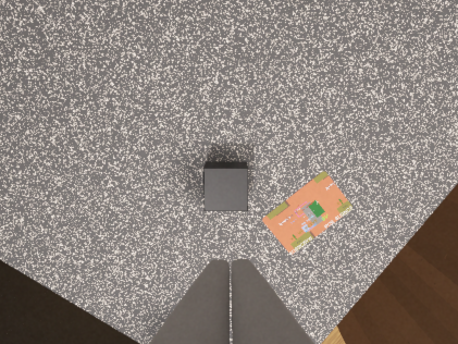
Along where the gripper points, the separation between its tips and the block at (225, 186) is 24 cm.
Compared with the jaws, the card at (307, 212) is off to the right.
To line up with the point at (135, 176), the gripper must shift left.
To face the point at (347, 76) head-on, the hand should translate 12 cm to the right and 7 cm up.
